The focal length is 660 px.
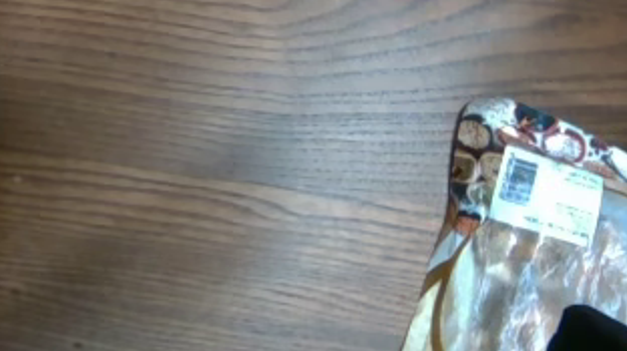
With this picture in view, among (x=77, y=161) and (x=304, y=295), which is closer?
(x=77, y=161)

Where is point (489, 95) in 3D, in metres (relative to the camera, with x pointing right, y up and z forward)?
(0.097, 0.046, 0.377)

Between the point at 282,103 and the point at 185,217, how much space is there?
0.269 feet

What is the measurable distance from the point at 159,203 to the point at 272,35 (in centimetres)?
11.2

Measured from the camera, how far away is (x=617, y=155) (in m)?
0.358

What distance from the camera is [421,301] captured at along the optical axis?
376mm

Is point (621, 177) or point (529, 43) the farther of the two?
point (529, 43)

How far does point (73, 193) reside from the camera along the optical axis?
34.5 cm

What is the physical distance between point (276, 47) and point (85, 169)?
12.4 cm

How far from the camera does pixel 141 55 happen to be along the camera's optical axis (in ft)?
1.137

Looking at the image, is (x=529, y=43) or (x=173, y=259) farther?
(x=529, y=43)

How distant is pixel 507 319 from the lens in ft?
1.150

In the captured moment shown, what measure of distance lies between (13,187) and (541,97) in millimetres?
298

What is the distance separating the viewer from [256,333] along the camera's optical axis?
36.4 centimetres

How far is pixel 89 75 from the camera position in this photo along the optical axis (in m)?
0.343

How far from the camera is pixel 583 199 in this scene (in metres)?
0.346

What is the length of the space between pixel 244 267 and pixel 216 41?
125 mm

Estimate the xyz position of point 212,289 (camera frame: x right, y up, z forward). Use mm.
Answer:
(-56, -62, 359)

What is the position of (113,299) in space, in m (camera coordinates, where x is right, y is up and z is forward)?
(-0.109, -0.067, 0.351)

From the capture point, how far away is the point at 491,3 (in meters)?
0.375

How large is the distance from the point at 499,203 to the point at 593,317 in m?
0.265
